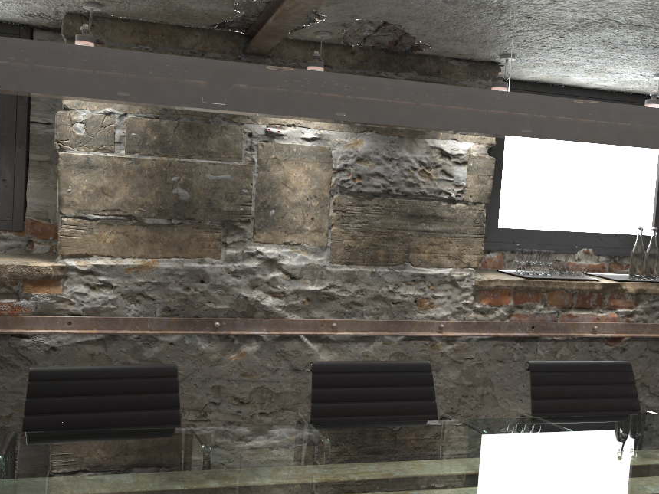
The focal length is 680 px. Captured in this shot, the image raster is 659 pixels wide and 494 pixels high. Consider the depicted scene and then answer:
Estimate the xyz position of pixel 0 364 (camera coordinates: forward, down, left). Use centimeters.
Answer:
(288, 50, 141)

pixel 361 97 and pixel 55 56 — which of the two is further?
pixel 361 97

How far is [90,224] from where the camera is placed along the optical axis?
2.93 m

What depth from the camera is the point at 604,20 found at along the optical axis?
252 cm

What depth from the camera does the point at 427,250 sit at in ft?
11.1

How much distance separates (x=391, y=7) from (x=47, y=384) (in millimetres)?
1773

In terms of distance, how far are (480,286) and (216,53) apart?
172 centimetres

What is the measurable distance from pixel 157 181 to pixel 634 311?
263cm

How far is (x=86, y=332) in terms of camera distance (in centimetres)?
291

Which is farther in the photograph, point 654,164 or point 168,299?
point 654,164

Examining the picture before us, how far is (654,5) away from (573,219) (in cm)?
191

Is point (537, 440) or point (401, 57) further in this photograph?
point (401, 57)

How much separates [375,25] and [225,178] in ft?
3.08

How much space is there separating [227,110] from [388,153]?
181 cm

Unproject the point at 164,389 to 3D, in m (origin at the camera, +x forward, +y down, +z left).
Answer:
(2.27, 0.48, 0.55)

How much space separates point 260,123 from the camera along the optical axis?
10.2 ft

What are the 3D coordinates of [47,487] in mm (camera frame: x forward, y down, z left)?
(1618, 576, 674)

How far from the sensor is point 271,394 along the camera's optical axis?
323 centimetres

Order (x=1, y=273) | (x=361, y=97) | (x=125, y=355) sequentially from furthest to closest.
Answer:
(x=125, y=355), (x=1, y=273), (x=361, y=97)

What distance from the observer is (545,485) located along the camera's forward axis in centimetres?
185

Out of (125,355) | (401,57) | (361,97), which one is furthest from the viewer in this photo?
(401,57)

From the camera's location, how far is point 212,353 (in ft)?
10.3

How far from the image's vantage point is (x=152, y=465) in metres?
1.79
